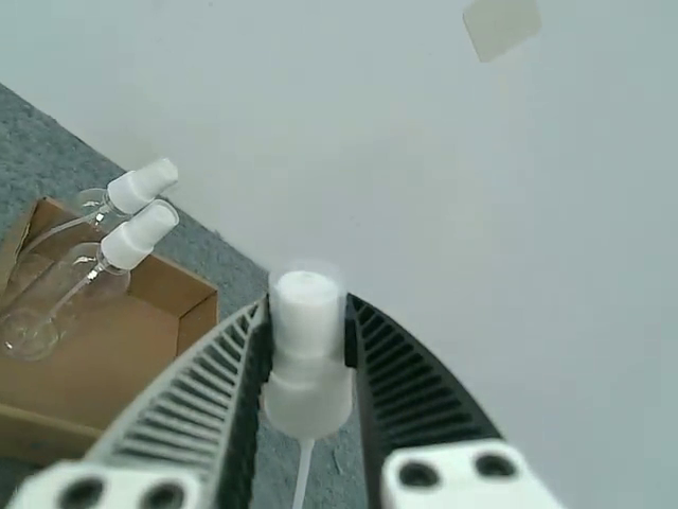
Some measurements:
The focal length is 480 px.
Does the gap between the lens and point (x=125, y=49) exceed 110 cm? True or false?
False
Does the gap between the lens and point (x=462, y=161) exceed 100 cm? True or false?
False
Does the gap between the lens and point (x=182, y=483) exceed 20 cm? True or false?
False
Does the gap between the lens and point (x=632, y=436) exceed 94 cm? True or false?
False
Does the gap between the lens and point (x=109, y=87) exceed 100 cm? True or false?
False
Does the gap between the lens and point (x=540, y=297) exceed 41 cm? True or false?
True
